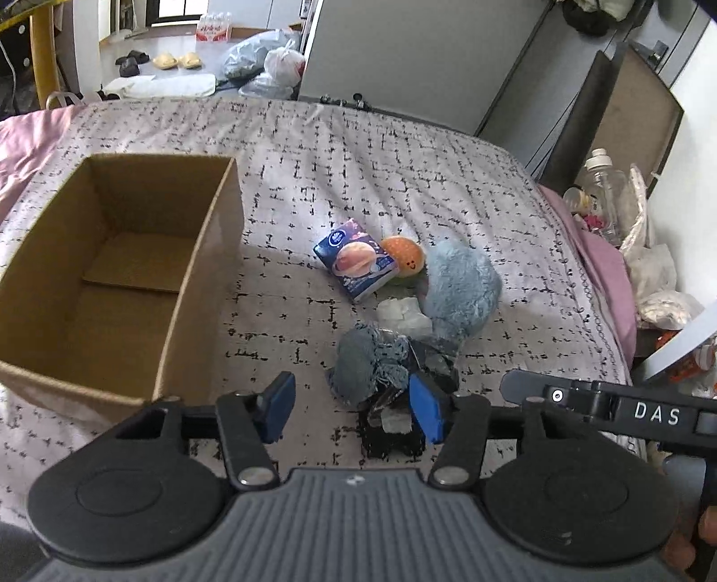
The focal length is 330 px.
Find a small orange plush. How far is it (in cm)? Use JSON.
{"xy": [406, 258], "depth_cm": 32.2}
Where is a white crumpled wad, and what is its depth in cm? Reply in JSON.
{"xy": [403, 314], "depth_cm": 27.5}
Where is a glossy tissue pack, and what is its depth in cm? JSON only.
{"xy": [356, 264], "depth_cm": 29.7}
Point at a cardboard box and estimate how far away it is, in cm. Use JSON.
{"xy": [197, 287], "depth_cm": 17.6}
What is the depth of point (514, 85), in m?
1.187
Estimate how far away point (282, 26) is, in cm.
178.2
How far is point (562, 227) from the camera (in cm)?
47.9
